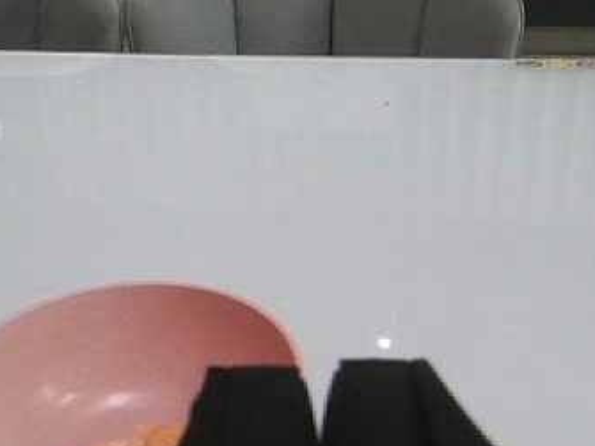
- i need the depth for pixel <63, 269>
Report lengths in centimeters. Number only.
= 50.6
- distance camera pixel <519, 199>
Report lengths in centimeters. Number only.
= 58.3
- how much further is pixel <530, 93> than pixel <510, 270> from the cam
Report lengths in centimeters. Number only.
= 26.7
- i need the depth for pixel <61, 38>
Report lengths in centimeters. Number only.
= 110.7
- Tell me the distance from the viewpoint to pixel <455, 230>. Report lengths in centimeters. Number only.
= 54.5
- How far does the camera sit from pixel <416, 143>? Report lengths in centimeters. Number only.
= 66.9
